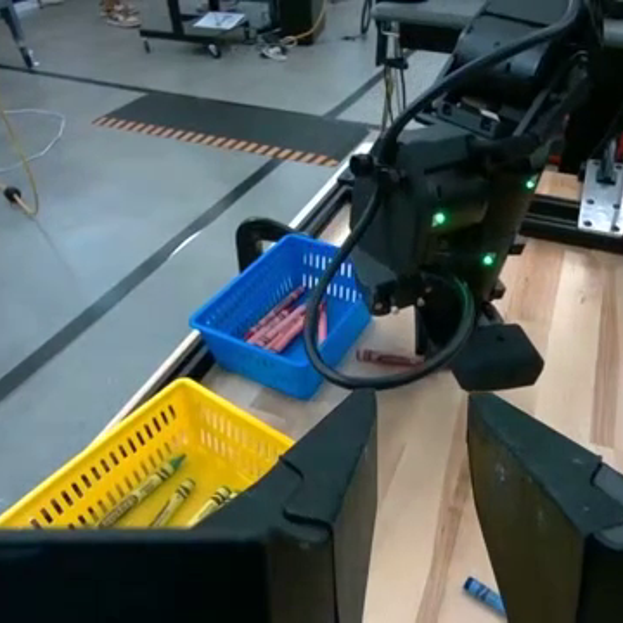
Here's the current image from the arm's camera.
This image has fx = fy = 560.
How big is the sideways gap from the hand to the blue crayon, and which way, in cm? No need to be exact. Tell me briefly.
Answer:
Best guess: 6 centimeters right.
Which way and how far, horizontally and vertically, to line the fingers up with the yellow bin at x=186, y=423, in cm? No need to be exact. Tell me briefly.
Answer:
Approximately 15 centimeters left and 16 centimeters down.
I want to point straight at the blue crayon. In my camera view, up or down? Answer in a sentence.
Answer:
The answer is down.
